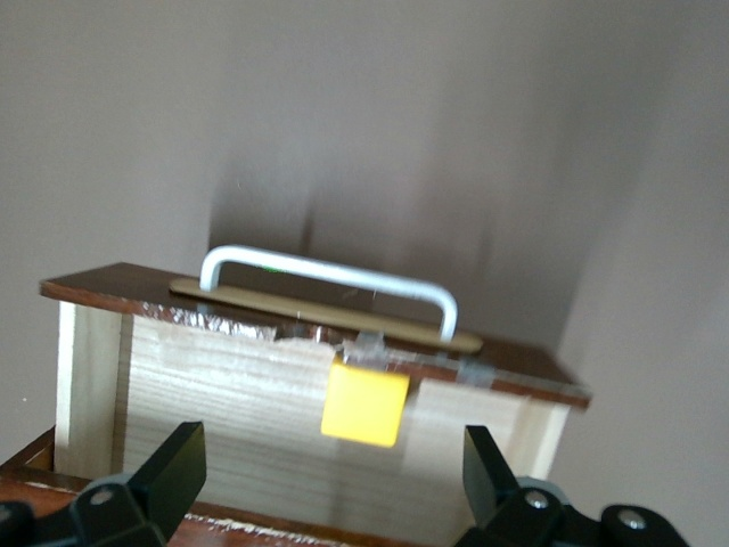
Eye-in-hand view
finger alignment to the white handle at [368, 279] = 1 cm right; 4 cm up
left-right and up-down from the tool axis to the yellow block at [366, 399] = 1 cm right; 3 cm down
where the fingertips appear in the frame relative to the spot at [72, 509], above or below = above
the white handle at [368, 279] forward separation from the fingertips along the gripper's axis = 12 cm
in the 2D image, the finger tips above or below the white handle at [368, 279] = below
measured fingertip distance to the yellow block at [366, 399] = 12 cm
